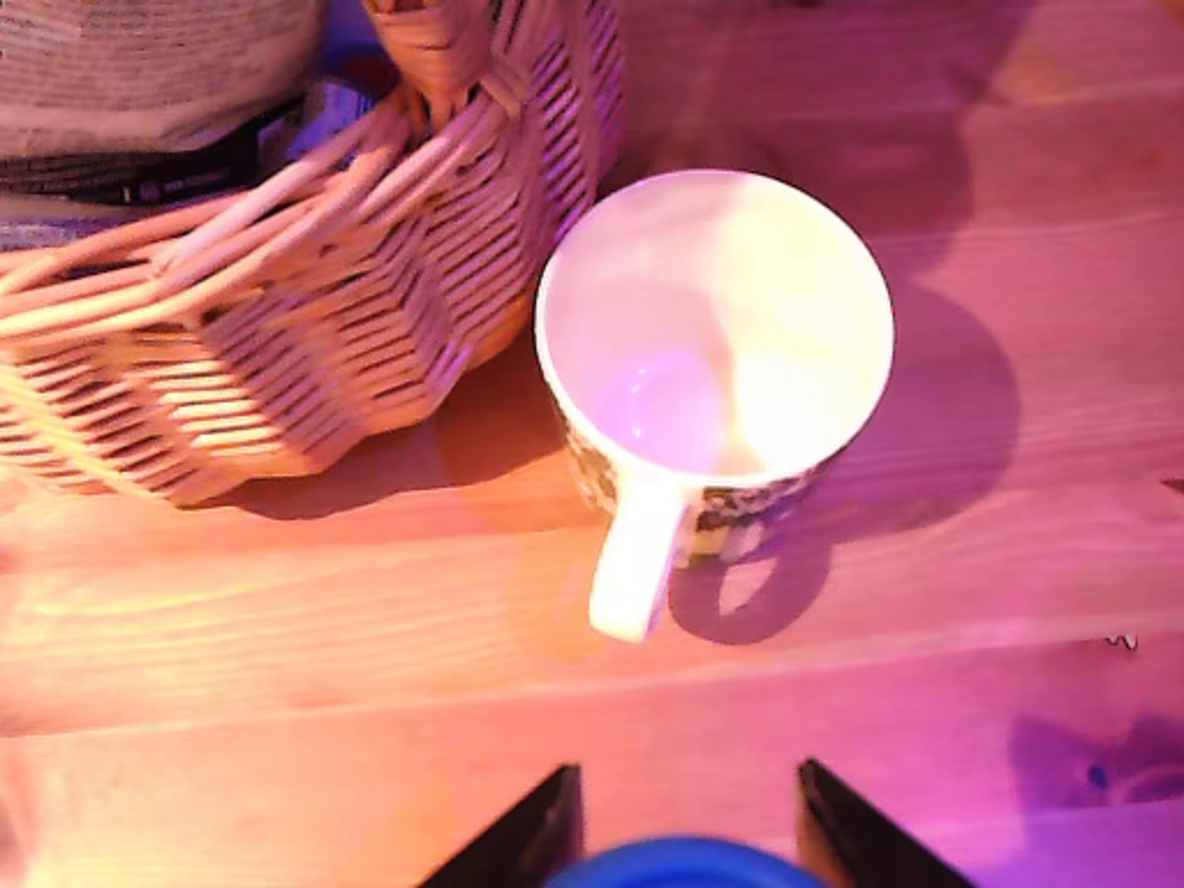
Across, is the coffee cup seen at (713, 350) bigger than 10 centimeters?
no

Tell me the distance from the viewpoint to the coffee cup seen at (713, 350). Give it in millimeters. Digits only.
312

